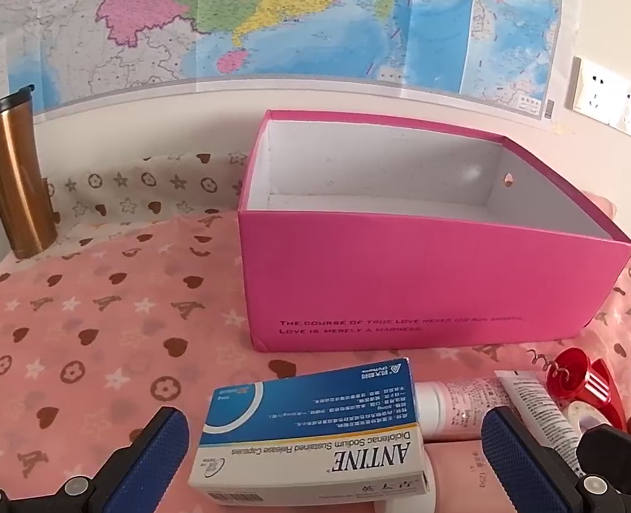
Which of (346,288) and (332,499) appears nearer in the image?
(332,499)

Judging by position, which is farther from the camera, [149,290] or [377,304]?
[149,290]

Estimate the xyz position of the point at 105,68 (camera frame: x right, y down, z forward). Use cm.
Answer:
(-26.5, -24.9, 35.2)

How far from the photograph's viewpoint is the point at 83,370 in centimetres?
20.6

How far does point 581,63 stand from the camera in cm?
34.3

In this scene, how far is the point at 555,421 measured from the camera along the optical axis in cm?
14.6

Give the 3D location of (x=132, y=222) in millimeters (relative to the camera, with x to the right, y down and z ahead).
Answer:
(-231, -49, 411)

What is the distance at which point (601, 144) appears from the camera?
0.408 meters

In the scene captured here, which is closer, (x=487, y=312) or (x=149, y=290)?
(x=487, y=312)

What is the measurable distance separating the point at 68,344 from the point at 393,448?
0.247 metres

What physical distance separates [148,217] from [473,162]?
0.411 metres

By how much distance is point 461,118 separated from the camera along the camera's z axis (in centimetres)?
41.0

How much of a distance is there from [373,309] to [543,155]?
40.7 centimetres

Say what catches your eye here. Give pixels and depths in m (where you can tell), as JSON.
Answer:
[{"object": "copper tumbler", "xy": [14, 178]}, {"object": "open-topped pink box", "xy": [426, 276], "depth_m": 0.201}, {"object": "blue-white medicine box marked ANTINE", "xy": [316, 444], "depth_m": 0.133}]

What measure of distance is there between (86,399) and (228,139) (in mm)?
331

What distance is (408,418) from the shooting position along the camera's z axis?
13.0 centimetres

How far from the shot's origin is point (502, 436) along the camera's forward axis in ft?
0.277

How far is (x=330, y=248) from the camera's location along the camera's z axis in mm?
187
